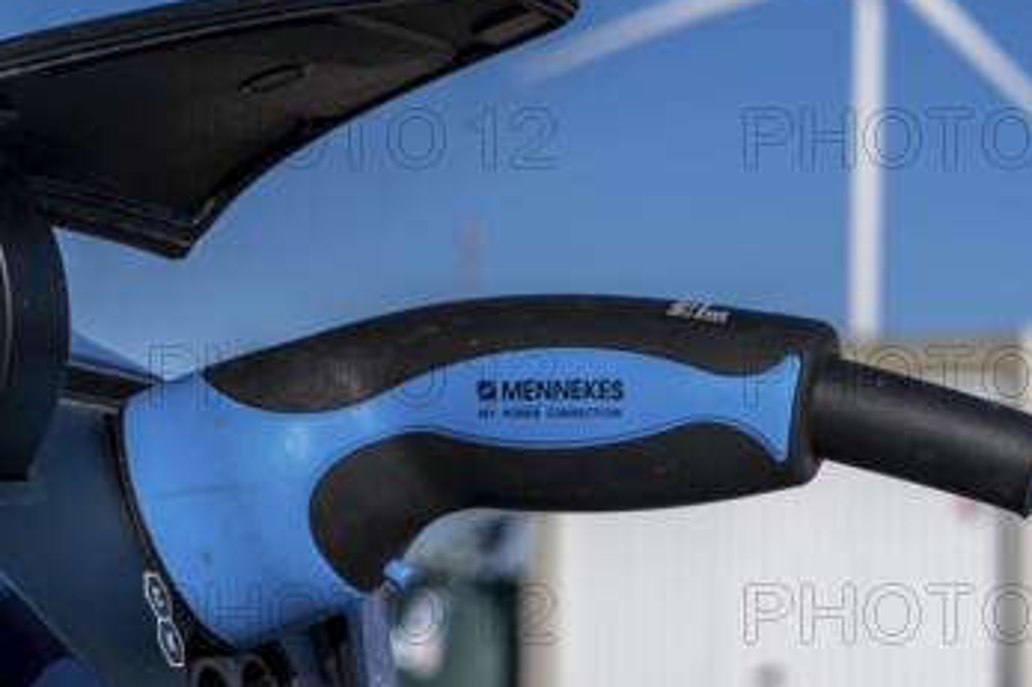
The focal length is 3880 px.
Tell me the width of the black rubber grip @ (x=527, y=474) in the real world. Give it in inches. 2.1 in
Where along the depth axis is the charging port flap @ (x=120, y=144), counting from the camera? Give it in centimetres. 102.8 cm
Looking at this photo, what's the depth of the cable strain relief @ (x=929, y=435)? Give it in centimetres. 96.3 cm
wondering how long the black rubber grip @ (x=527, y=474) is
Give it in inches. 5.9 in
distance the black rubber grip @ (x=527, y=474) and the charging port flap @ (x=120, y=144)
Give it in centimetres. 14.7 cm
